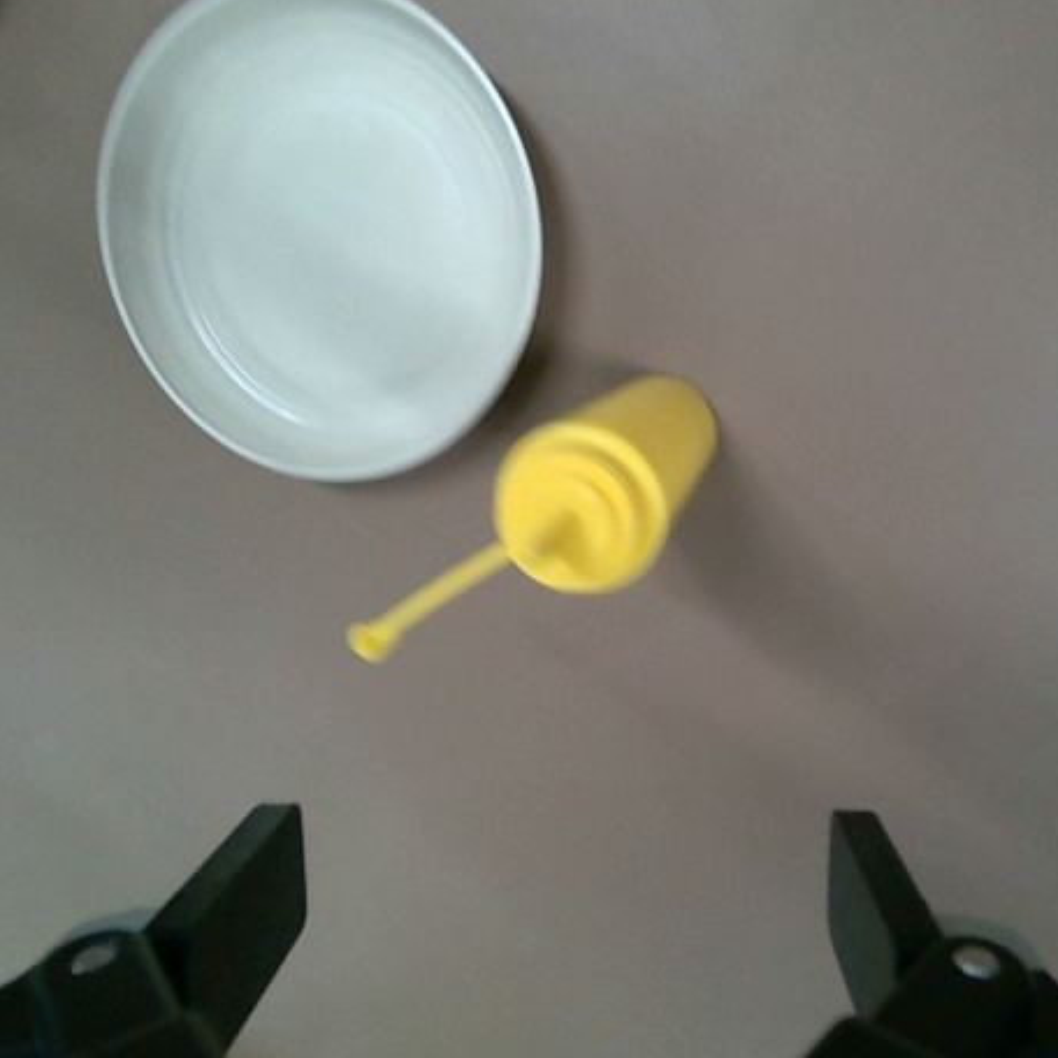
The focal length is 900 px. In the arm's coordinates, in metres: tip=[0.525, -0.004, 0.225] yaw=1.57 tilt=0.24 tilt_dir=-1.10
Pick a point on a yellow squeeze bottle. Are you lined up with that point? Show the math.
Yellow squeeze bottle: at (595, 488)
Where the gripper would land: (717, 527)
Error right in the image ≈ -0.015 m
Error up in the image ≈ 0.047 m
Image right, in the arm's axes = (cos(yaw), sin(yaw)) = (cos(1.57), sin(1.57)) = (0.001, 1.000)
Image up, in the arm's axes = (-sin(yaw), cos(yaw)) = (-1.000, 0.001)
Move = error right × image right + error up × image up = -0.015 × (0.001, 1.000) + 0.047 × (-1.000, 0.001) = (-0.047, -0.015) m
Goal = tip + move = (0.525, -0.004) + (-0.047, -0.015) = (0.478, -0.019) m
Distance to move = √((-0.047)² + (-0.015)²) = 0.049 m
Lined up (within 0.02 m)? 0.049 ≥ 0.02, so no
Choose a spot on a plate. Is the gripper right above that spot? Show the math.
Plate: at (321, 212)
Where the gripper would land: (717, 527)
Error right in the image ≈ -0.170 m
Error up in the image ≈ 0.134 m
Image right, in the arm's axes = (cos(yaw), sin(yaw)) = (cos(1.57), sin(1.57)) = (0.001, 1.000)
Image up, in the arm's axes = (-sin(yaw), cos(yaw)) = (-1.000, 0.001)
Move = error right × image right + error up × image up = -0.170 × (0.001, 1.000) + 0.134 × (-1.000, 0.001) = (-0.134, -0.170) m
Goal = tip + move = (0.525, -0.004) + (-0.134, -0.170) = (0.391, -0.174) m
Distance to move = √((-0.134)² + (-0.170)²) = 0.216 m
Lined up (within 0.02 m)? 0.216 ≥ 0.02, so no
